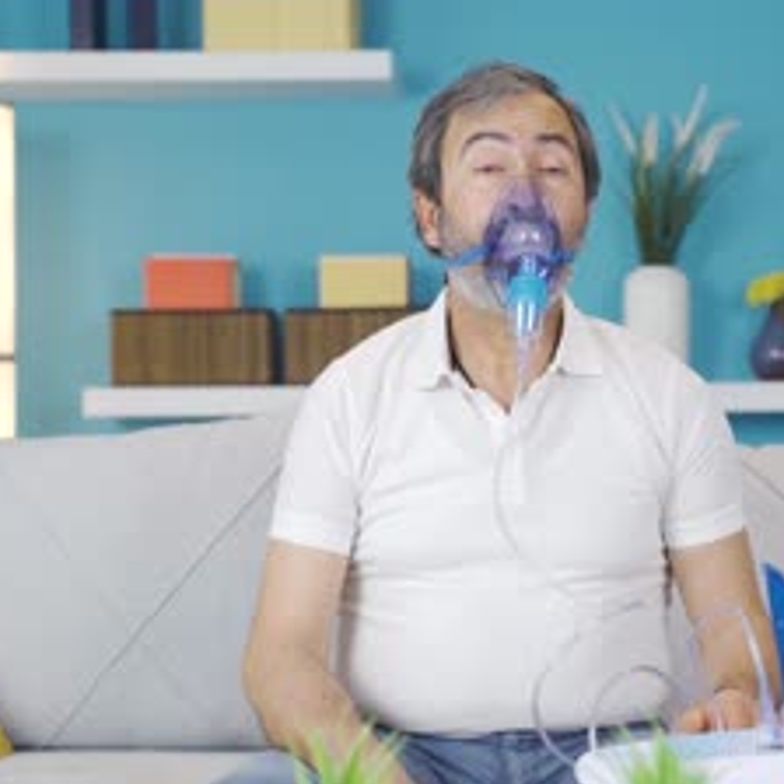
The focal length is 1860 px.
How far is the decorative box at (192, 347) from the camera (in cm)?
339.3
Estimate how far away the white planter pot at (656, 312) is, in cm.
337.9
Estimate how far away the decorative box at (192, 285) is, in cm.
342.6
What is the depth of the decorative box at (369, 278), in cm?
337.1
